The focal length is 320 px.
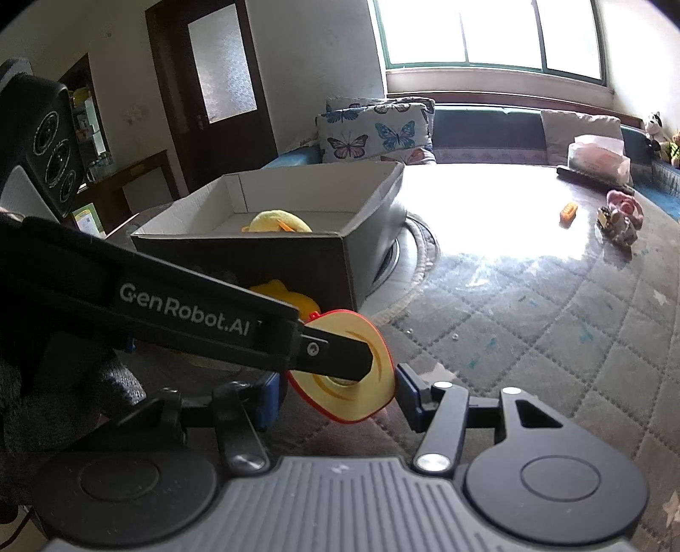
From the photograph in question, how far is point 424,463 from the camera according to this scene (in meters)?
0.054

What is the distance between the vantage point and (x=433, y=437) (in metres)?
0.065

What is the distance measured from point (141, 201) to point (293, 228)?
290.1 centimetres

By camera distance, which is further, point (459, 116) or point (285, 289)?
point (459, 116)

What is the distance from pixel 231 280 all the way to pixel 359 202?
20.3 cm

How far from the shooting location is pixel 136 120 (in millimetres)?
1968

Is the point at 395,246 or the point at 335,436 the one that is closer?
the point at 335,436

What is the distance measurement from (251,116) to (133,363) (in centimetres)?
234.2

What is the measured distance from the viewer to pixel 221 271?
10.76 inches

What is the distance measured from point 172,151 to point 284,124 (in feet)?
3.298

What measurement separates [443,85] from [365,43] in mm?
818

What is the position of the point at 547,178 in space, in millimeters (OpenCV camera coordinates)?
(379, -210, 456)

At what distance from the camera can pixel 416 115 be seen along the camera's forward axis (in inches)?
56.84

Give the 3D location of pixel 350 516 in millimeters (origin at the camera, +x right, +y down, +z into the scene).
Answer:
(2, 35, 40)

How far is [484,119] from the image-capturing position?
151.9 centimetres

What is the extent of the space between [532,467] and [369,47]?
2168 mm

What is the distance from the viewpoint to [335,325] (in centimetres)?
14.6

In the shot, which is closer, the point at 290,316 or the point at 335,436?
the point at 290,316

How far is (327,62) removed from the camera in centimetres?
161.7

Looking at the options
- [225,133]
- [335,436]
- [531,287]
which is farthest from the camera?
[225,133]

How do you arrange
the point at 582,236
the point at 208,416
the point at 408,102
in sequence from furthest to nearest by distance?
the point at 408,102 > the point at 582,236 > the point at 208,416

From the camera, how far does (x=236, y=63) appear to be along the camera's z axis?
1938 millimetres

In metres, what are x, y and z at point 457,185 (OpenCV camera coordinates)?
(0.187, -0.172, 0.458)
